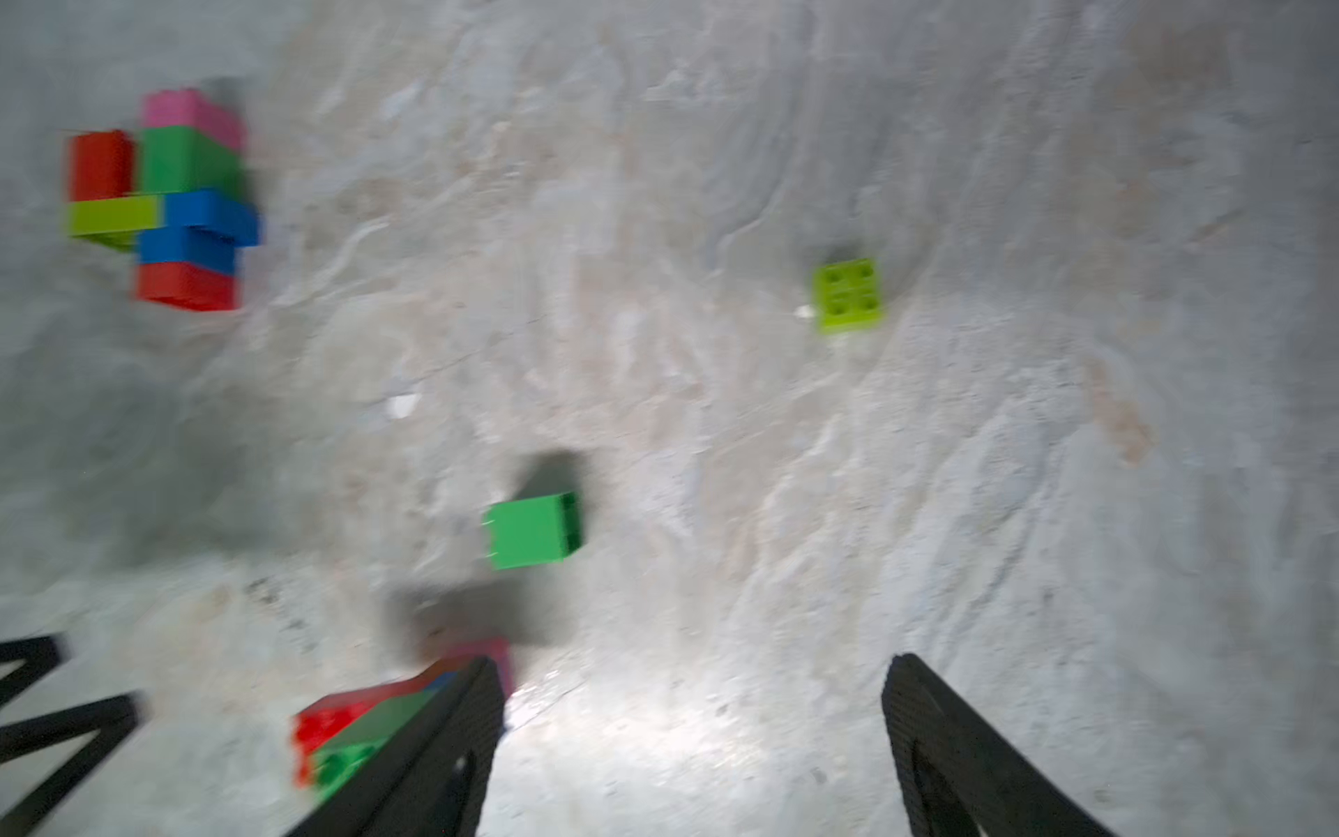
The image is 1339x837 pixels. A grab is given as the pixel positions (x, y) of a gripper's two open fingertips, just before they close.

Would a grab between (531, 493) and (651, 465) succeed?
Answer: No

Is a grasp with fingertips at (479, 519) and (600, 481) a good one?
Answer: Yes

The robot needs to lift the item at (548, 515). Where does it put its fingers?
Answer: [[538, 474], [547, 575]]

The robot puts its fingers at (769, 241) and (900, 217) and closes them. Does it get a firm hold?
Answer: No

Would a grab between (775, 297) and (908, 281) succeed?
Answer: Yes

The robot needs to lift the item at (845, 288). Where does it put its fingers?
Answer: [[794, 308], [891, 296]]

